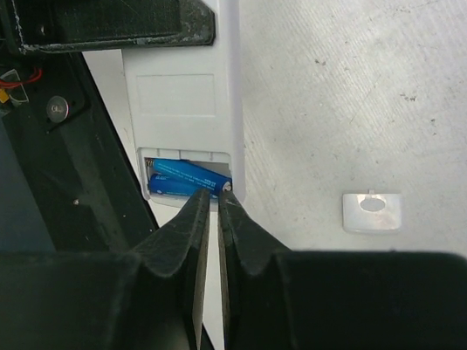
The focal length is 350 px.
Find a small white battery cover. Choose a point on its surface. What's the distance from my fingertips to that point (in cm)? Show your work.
Where the fingertips would meet: at (212, 197), depth ≈ 14.9 cm
Small white battery cover: at (371, 210), depth ≈ 29.6 cm
Forward = object depth − fingertip depth = 29.6 − 14.9 = 14.7 cm
Right of the fingertips ≈ 13.5 cm
Down from the fingertips ≈ 3.0 cm
Distance = √(forward² + right² + down²) = √(14.7² + 13.5² + 3.0²) = 20.2 cm
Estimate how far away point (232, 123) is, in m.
0.146
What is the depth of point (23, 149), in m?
0.409
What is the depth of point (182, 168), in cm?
16.1
